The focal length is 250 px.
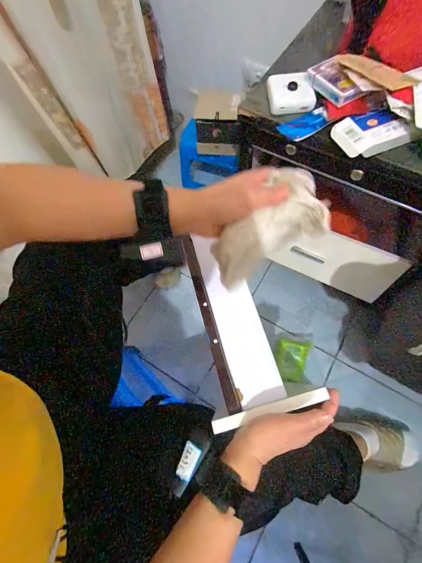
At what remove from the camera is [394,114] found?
35.7 cm

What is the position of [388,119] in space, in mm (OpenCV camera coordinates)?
(264, -240, 365)

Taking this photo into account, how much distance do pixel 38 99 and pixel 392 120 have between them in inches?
26.33

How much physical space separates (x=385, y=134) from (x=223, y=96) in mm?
831

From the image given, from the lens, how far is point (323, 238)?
618mm

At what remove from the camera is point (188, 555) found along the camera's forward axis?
24.3cm

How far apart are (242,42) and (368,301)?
898 millimetres

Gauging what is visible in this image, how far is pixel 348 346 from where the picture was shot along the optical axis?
2.329 ft

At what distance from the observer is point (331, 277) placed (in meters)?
0.671

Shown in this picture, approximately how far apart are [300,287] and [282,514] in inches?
24.00

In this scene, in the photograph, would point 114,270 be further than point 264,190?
Yes

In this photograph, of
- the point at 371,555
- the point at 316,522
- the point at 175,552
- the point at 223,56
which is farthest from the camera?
the point at 223,56

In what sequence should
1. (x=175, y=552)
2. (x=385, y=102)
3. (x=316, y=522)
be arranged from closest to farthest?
(x=175, y=552)
(x=385, y=102)
(x=316, y=522)

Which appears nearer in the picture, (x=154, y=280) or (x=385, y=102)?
(x=385, y=102)

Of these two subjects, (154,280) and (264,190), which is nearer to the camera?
(264,190)

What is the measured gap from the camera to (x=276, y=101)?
0.413 metres

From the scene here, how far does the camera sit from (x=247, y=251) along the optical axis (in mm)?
282

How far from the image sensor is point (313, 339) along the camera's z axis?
73.9 cm

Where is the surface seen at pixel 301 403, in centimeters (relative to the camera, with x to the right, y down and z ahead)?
(11.9, 16.0, 32.2)

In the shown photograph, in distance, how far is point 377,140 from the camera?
0.356 meters

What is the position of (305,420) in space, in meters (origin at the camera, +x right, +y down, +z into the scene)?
(0.106, 0.156, 0.276)

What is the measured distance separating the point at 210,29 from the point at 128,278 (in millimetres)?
836

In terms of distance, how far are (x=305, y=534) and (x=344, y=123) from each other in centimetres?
88.7
